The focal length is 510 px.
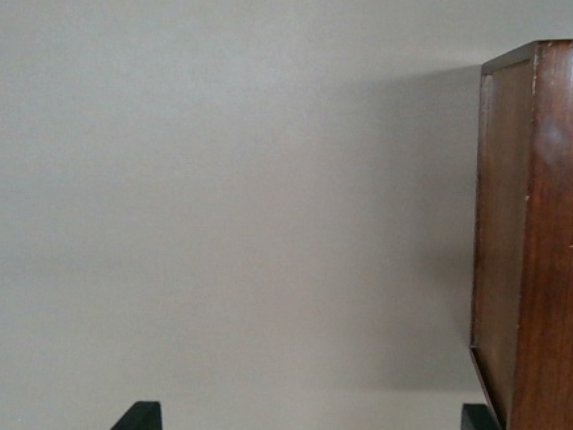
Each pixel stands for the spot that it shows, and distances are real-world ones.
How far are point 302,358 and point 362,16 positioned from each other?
42.1 cm

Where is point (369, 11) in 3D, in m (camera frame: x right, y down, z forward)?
(0.092, -0.223, 0.561)

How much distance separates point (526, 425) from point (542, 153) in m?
0.229

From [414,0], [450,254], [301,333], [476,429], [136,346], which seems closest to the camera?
[476,429]

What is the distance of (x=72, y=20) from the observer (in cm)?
62.5

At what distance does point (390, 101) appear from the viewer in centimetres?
57.5

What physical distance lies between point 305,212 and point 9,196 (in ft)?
1.243

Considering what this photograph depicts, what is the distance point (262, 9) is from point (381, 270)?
1.083ft

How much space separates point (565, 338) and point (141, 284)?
1.659 ft

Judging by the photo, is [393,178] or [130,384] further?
[130,384]

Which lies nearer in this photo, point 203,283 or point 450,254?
point 450,254

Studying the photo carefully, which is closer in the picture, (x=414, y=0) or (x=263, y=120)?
(x=414, y=0)

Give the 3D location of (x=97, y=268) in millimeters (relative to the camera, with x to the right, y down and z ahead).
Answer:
(-242, 71, 685)

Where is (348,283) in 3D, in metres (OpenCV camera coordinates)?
(0.078, 0.085, 0.627)

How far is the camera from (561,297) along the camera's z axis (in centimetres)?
37.7

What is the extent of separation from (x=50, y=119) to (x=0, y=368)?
1.180ft

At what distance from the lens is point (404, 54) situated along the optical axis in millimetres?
563

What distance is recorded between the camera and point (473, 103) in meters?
0.558

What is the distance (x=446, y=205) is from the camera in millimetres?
585

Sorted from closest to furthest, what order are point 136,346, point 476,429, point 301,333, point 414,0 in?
point 476,429, point 414,0, point 301,333, point 136,346

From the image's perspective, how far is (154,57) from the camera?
0.616 meters

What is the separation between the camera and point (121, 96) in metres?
0.633

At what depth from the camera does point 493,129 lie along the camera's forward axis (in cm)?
50.2
